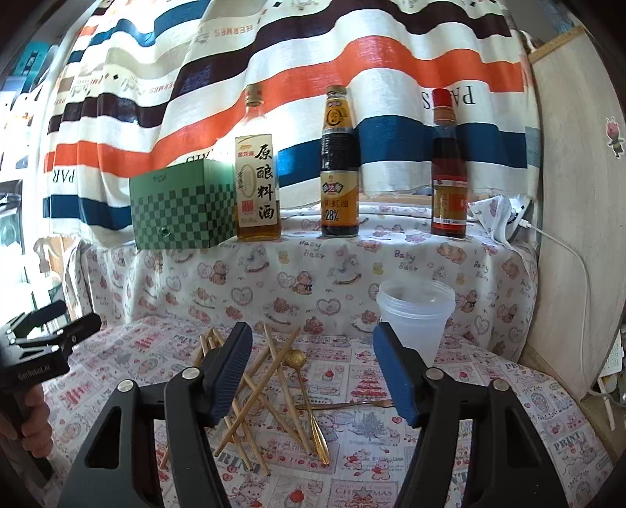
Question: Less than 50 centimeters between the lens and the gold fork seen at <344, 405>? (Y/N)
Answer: Y

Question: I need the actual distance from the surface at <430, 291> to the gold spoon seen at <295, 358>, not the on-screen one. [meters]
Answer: 0.200

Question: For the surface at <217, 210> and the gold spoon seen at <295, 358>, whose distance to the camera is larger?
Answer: surface at <217, 210>

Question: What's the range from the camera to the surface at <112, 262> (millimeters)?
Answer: 398

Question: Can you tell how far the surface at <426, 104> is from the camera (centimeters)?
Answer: 32.1

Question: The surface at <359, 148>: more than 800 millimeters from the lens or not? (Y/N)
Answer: N

